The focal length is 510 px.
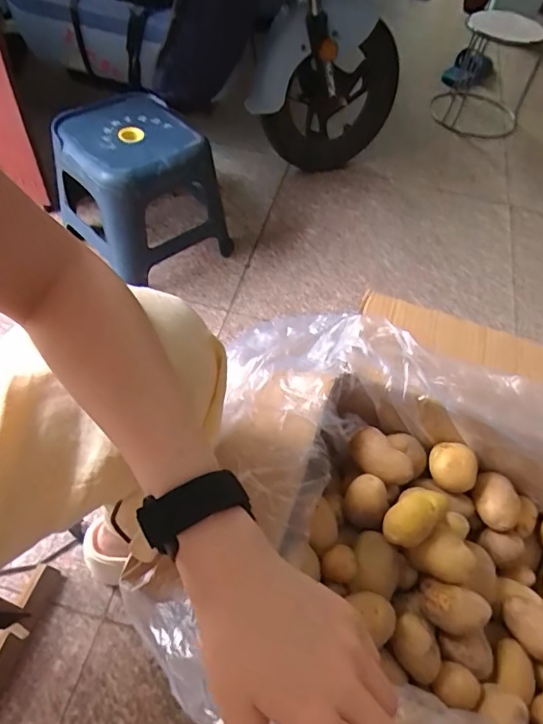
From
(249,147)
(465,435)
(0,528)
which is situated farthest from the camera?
(249,147)

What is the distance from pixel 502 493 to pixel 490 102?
52.57 inches

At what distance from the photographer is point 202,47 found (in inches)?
38.38

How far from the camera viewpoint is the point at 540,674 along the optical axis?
519 millimetres

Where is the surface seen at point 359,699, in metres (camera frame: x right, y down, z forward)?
(0.043, 0.165, 0.247)

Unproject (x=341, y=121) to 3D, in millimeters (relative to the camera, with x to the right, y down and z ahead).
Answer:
(173, -595, 1248)

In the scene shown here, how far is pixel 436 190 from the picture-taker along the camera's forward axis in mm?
1260

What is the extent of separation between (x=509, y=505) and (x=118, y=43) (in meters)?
1.16

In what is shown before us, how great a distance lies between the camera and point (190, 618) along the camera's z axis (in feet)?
1.36

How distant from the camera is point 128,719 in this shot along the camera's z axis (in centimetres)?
64.5

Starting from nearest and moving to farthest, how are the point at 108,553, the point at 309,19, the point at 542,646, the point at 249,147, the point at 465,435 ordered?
the point at 542,646 → the point at 465,435 → the point at 108,553 → the point at 309,19 → the point at 249,147

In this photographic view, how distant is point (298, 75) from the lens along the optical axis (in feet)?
3.92

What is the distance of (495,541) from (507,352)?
0.24 m

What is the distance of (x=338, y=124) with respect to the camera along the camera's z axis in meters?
1.27

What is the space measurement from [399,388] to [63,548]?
543 millimetres

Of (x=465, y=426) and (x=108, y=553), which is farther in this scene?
(x=108, y=553)

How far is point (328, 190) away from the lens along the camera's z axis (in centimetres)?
128.0

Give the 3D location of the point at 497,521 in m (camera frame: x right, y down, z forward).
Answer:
(0.260, 0.184, 0.583)

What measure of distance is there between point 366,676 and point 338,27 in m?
1.28

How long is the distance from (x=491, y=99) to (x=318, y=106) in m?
0.62

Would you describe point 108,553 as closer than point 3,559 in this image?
No

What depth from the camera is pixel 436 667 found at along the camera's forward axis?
18.55 inches

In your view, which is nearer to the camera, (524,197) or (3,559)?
(3,559)
